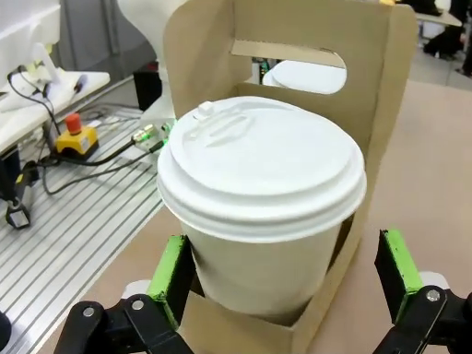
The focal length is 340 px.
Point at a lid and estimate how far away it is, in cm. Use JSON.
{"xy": [255, 170], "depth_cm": 10.9}
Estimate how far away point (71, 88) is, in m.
0.840
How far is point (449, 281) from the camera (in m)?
0.265
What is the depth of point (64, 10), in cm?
276.4
